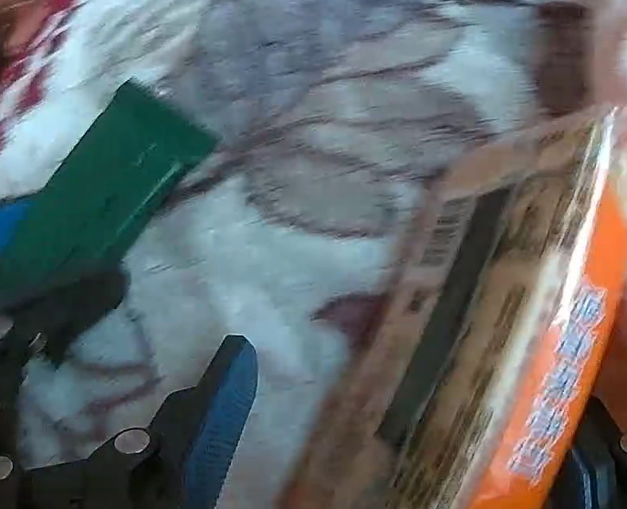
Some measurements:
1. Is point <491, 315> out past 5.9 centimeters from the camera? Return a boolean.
true
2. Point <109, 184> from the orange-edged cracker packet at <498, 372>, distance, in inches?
roughly 5.3 inches
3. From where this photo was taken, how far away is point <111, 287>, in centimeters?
roughly 14.3 centimeters
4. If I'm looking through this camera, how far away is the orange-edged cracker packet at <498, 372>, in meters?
roughly 0.071 meters
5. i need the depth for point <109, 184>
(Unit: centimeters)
roughly 15.4 centimeters
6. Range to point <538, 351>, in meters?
roughly 0.069 meters
